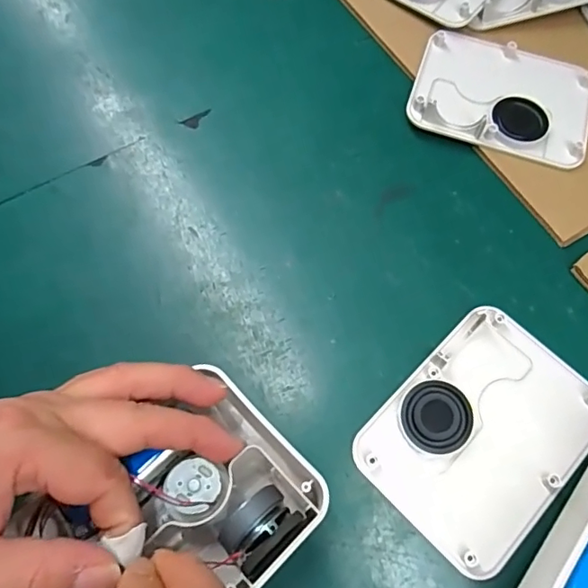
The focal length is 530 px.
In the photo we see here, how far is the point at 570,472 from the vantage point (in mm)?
278

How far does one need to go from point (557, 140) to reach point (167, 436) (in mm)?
312

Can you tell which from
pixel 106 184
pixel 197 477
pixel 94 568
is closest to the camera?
pixel 94 568

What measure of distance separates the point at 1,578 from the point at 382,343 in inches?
8.23

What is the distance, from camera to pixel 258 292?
1.098 feet

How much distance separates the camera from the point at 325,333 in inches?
12.72

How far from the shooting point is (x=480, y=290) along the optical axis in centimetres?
32.4

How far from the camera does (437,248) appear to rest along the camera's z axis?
33.8cm

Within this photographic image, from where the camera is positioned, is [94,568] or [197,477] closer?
[94,568]

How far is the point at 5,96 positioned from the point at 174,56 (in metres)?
0.127

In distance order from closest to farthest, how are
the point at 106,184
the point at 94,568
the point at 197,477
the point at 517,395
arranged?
the point at 94,568, the point at 197,477, the point at 517,395, the point at 106,184

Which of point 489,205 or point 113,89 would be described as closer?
point 489,205

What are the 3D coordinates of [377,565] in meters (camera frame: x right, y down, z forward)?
(0.043, 0.140, 0.273)

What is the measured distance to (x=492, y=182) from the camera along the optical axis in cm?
35.1

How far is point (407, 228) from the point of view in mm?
345

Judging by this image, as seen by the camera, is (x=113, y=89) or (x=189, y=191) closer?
(x=189, y=191)

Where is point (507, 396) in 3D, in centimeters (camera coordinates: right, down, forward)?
(12.3, 5.9, 29.8)

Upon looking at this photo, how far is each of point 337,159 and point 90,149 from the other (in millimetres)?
172

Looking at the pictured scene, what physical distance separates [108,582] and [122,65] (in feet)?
1.157

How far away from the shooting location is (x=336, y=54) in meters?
0.401

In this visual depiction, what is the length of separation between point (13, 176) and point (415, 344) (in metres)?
0.290

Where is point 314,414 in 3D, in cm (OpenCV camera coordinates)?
(1.2, 6.8, 30.4)

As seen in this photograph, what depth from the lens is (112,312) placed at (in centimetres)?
33.7
